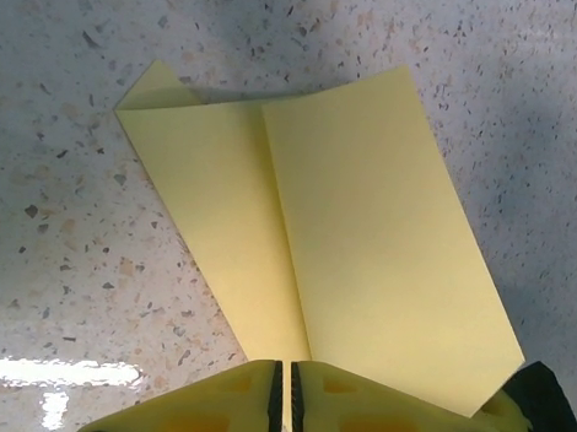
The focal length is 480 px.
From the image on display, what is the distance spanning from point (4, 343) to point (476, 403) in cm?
14.0

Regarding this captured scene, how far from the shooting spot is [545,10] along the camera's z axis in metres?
0.208

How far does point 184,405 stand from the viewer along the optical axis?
0.233ft

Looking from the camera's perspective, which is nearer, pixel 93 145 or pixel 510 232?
pixel 93 145

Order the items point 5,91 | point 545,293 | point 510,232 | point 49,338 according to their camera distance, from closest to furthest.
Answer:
point 5,91 → point 49,338 → point 510,232 → point 545,293

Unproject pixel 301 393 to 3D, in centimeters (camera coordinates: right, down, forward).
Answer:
(0.2, 2.8, 7.7)

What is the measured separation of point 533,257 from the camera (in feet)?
0.928

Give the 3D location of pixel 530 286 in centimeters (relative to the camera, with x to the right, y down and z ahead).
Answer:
(14.8, 4.3, 29.4)

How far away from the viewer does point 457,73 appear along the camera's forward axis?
0.592ft

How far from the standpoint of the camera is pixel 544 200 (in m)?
0.269

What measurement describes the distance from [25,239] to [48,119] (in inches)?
1.03

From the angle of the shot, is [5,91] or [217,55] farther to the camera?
[217,55]

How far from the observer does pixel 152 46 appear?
0.105 meters

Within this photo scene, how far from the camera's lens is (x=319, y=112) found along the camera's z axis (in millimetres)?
134

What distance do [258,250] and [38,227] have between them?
0.195 ft

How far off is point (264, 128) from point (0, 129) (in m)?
0.063

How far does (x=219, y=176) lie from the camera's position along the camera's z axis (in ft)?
0.412

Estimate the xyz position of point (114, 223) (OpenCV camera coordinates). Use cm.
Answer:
(-4.1, 0.2, 11.2)

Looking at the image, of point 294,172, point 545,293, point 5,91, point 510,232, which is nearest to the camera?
point 5,91

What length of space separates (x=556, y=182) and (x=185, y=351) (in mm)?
233

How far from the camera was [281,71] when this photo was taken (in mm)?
129

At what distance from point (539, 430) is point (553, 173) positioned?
0.491ft

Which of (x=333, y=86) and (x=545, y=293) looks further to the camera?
(x=545, y=293)
